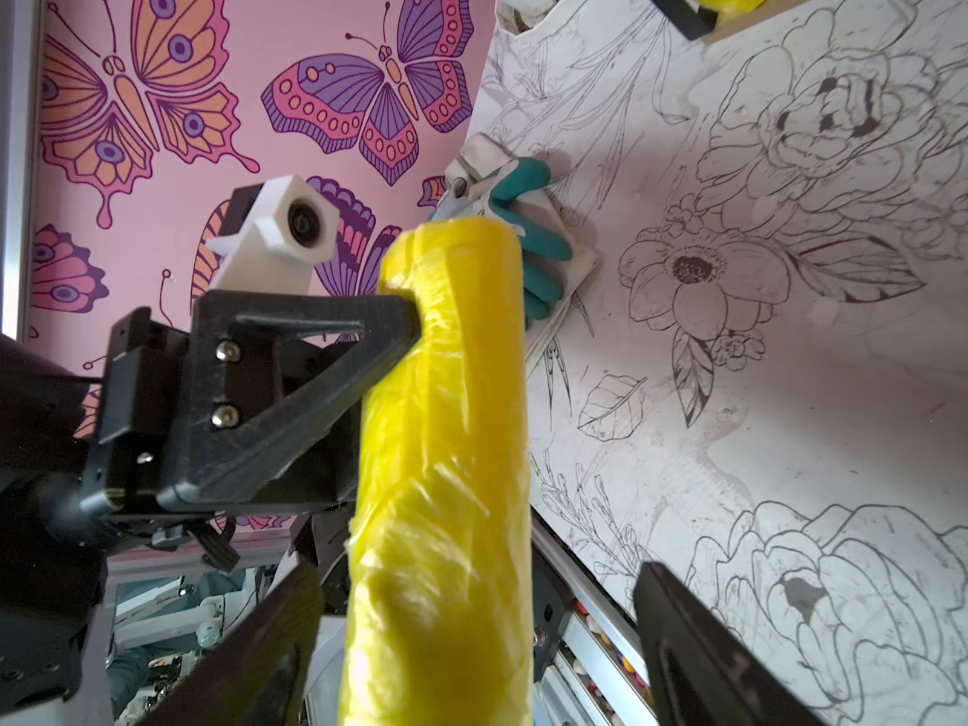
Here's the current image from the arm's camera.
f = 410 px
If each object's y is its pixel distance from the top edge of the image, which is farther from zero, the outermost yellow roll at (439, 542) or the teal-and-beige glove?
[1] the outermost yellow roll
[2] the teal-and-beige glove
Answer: [1] the outermost yellow roll
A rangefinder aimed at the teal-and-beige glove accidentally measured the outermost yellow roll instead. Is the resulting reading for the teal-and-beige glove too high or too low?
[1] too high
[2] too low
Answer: [2] too low
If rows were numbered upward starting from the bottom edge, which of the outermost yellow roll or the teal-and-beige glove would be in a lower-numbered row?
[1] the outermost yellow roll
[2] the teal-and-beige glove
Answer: [1] the outermost yellow roll
